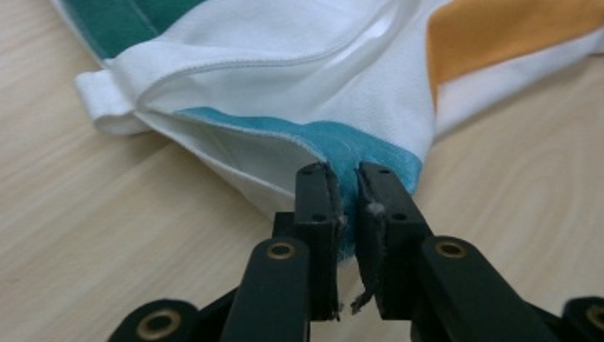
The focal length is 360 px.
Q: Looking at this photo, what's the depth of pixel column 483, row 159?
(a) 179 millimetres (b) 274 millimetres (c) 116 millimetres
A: a
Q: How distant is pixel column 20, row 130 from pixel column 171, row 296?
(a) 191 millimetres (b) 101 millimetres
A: b
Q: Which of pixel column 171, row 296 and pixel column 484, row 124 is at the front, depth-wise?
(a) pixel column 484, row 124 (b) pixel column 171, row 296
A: b
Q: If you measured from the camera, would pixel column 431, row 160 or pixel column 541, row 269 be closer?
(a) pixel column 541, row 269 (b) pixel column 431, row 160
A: a
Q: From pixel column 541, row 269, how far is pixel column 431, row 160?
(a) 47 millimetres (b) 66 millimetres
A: b
